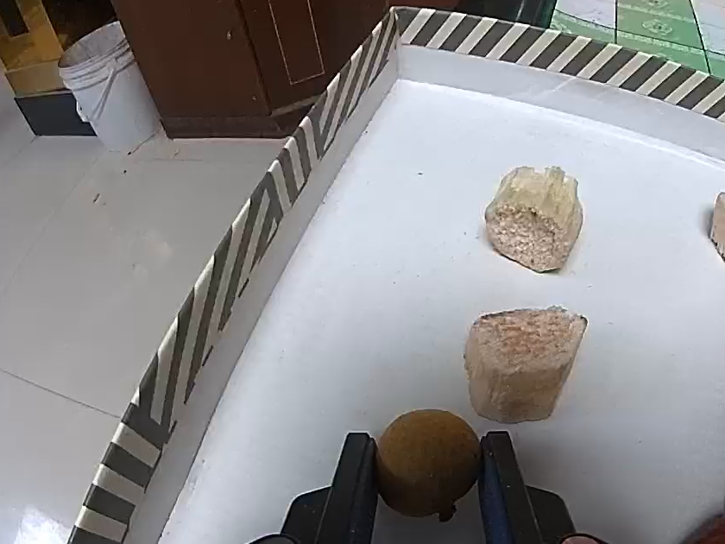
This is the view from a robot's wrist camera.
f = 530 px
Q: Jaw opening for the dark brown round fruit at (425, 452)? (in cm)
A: 2.2 cm
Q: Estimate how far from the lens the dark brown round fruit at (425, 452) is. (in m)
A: 0.108 m
